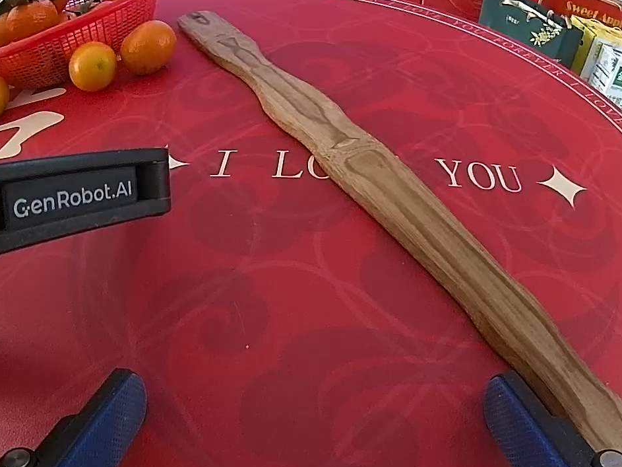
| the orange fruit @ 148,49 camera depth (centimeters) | 21.1 |
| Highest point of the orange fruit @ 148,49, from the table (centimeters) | 3.2 |
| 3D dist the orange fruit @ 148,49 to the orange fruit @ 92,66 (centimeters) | 3.7 |
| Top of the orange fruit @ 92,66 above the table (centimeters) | 2.9 |
